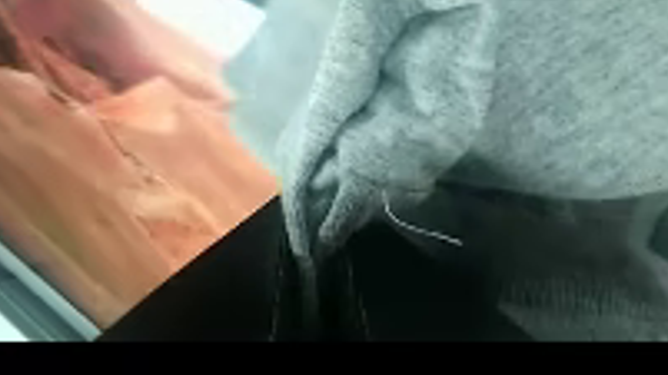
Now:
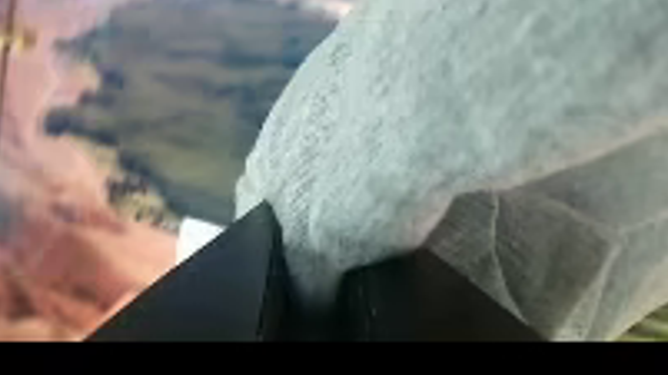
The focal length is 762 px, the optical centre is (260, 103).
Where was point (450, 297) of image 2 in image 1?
on the gripper
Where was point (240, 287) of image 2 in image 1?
on the gripper
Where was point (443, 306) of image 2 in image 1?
on the gripper
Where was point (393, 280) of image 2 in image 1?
on the gripper
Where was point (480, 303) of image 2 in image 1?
on the gripper
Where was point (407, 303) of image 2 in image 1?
on the gripper
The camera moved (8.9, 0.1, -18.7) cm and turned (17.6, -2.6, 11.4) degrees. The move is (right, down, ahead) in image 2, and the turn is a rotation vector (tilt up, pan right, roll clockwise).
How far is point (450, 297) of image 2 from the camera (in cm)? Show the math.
Same point in image 1: it moves with the camera, so can't triangulate
Depth by eye ~ 11.3 cm
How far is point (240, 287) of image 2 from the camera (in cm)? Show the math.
Same point in image 1: it moves with the camera, so can't triangulate
Depth by eye ~ 11.7 cm
